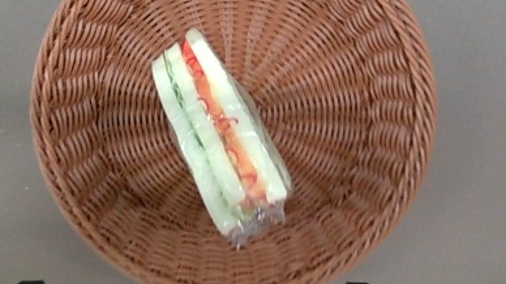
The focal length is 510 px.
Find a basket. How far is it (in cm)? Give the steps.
Position in the image: (90, 69)
Endpoints: (60, 205), (407, 6)
Apparent size = sqrt((407 - 60)**2 + (205 - 6)**2) = 400 px
Real size ~ 28.9 cm
Depth = focal length * real size / apparent size = 510 * 28.9 / 400 = 36.8 cm
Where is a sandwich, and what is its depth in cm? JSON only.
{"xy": [222, 134], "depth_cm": 32.4}
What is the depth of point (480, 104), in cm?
41.9
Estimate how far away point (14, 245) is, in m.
0.443
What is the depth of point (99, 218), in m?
0.393
